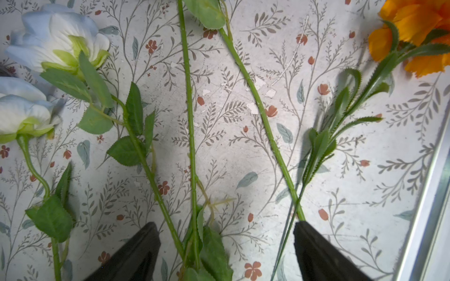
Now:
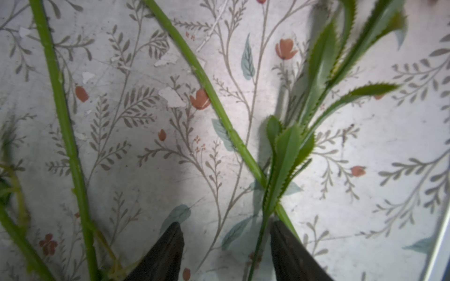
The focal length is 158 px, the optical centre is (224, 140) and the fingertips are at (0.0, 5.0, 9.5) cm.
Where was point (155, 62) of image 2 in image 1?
[246, 88]
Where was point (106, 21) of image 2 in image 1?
[221, 64]
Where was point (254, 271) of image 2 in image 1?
[294, 220]
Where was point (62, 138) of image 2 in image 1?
[185, 124]
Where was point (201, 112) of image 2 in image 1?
[270, 118]
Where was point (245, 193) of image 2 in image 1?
[293, 169]
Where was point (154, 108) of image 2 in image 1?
[242, 113]
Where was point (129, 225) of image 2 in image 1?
[218, 181]
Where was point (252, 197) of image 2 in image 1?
[297, 172]
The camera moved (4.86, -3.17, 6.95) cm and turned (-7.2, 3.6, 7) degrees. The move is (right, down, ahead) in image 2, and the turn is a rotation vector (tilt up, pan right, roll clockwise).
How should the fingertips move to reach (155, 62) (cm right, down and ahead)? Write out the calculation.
In image 1: (246, 88)
Lens distortion: small
Corrected for the turn = (246, 88) rotated by (7.2, -3.6, -7) degrees = (229, 63)
Shift in x = 229 - 155 = 74 px
Pixels from centre = 229 - 224 = 5 px
Depth = (focal length · move right - pixels from centre · move ahead) / shift = (158 · 4.86 - 5 · 6.95) / 74 = (767.88 - 34.75) / 74 = 733.13 / 74 = 9.9 cm
Right of the camera ≈ -4.4 cm
Down from the camera ≈ -4.6 cm
From the fingertips = (right, down, depth) - fingertips = (-4.4, -4.6, 9.9) - (0.0, 5.0, 9.5) = (-4.4, -9.6, 0.4) cm
Between the fingers? no
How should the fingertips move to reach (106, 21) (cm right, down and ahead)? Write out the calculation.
In image 1: (221, 64)
Lens distortion: small
Corrected for the turn = (221, 64) rotated by (7.2, -3.6, -7) degrees = (199, 39)
Shift in x = 199 - 106 = 93 px
Pixels from centre = 199 - 224 = -25 px
Depth = (focal length · move right - pixels from centre · move ahead) / shift = (158 · 4.86 - (-25) · 6.95) / 93 = (767.88 - (-173.75)) / 93 = 941.63 / 93 = 10.1 cm
Right of the camera ≈ -7.6 cm
Down from the camera ≈ -7.1 cm
From the fingertips = (right, down, depth) - fingertips = (-7.6, -7.1, 10.1) - (0.0, 5.0, 9.5) = (-7.6, -12.1, 0.6) cm
Between the fingers? no
